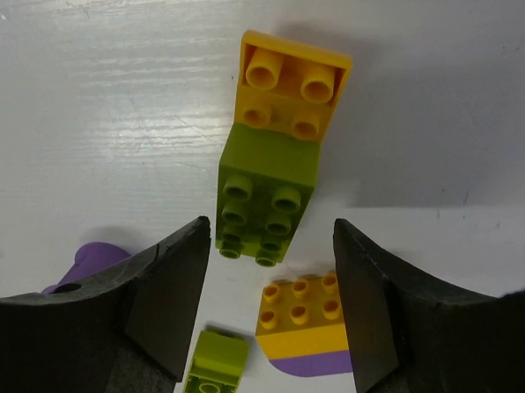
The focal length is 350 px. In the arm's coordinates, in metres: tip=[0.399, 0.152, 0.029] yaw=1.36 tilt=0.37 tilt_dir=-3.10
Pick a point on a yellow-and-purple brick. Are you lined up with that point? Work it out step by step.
Yellow-and-purple brick: pixel (306, 323)
Where the gripper would land: (270, 226)
Error right in the picture ≈ 0.018 m
Error up in the picture ≈ -0.048 m
Picture right, in the arm's axes = (cos(yaw), sin(yaw)) = (cos(1.36), sin(1.36)) = (0.209, 0.978)
Picture up, in the arm's axes = (-sin(yaw), cos(yaw)) = (-0.978, 0.209)
Move = error right × picture right + error up × picture up = 0.018 × (0.209, 0.978) + (-0.048) × (-0.978, 0.209) = (0.051, 0.008) m
Target = tip + move = (0.399, 0.152) + (0.051, 0.008) = (0.450, 0.160) m
Length of the move = √(0.051² + 0.008²) = 0.052 m
Lined up (within 0.02 m)? 0.052 ≥ 0.02, so no
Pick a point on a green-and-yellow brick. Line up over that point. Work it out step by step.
Green-and-yellow brick: pixel (268, 193)
Where the gripper would land: (270, 226)
Error right in the picture ≈ 0.003 m
Error up in the picture ≈ 0.029 m
Picture right, in the arm's axes = (cos(yaw), sin(yaw)) = (cos(1.36), sin(1.36)) = (0.209, 0.978)
Picture up, in the arm's axes = (-sin(yaw), cos(yaw)) = (-0.978, 0.209)
Move = error right × picture right + error up × picture up = 0.003 × (0.209, 0.978) + 0.029 × (-0.978, 0.209) = (-0.028, 0.009) m
Target = tip + move = (0.399, 0.152) + (-0.028, 0.009) = (0.371, 0.161) m
Length of the move = √((-0.028)² + 0.009²) = 0.029 m
Lined up to begin with (within 0.02 m)? 0.029 ≥ 0.02, so no
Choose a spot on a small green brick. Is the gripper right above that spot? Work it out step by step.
Small green brick: pixel (210, 366)
Where the gripper would land: (270, 226)
Error right in the picture ≈ -0.038 m
Error up in the picture ≈ -0.103 m
Picture right, in the arm's axes = (cos(yaw), sin(yaw)) = (cos(1.36), sin(1.36)) = (0.209, 0.978)
Picture up, in the arm's axes = (-sin(yaw), cos(yaw)) = (-0.978, 0.209)
Move = error right × picture right + error up × picture up = -0.038 × (0.209, 0.978) + (-0.103) × (-0.978, 0.209) = (0.093, -0.059) m
Target = tip + move = (0.399, 0.152) + (0.093, -0.059) = (0.492, 0.093) m
Length of the move = √(0.093² + (-0.059)²) = 0.110 m
Lined up (within 0.02 m)? 0.110 ≥ 0.02, so no
